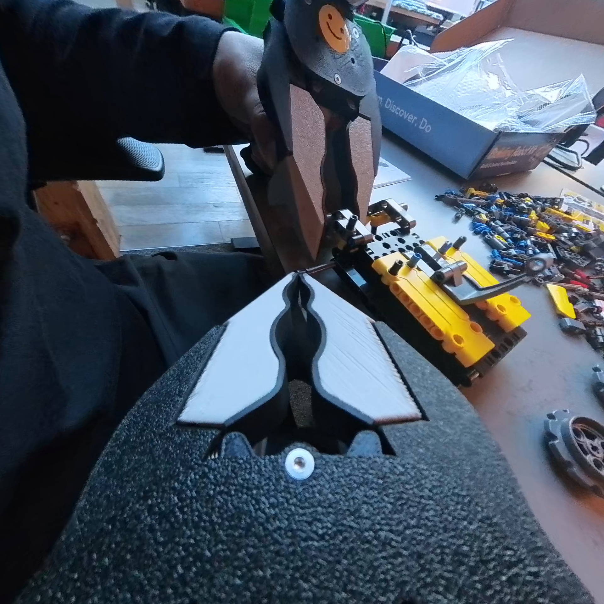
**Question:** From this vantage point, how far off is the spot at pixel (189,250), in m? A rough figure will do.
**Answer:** 1.10 meters

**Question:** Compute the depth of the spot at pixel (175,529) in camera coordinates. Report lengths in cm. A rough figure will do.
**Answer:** 4 centimeters

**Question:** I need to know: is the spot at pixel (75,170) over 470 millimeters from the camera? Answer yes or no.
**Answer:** no

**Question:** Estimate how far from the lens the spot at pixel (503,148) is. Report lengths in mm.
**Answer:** 315 millimeters

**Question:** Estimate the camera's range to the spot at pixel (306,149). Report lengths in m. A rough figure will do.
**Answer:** 0.15 meters

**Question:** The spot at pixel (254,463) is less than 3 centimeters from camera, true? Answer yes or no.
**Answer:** no

